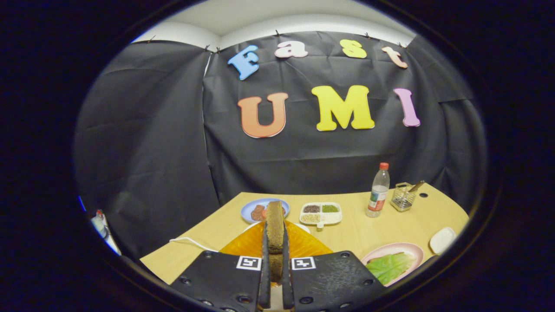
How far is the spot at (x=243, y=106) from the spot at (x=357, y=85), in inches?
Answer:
28 inches or so.
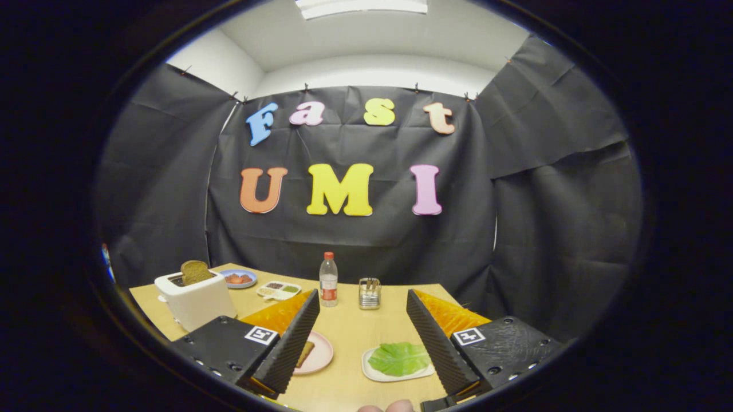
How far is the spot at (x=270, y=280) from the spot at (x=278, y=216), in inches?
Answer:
16 inches or so.
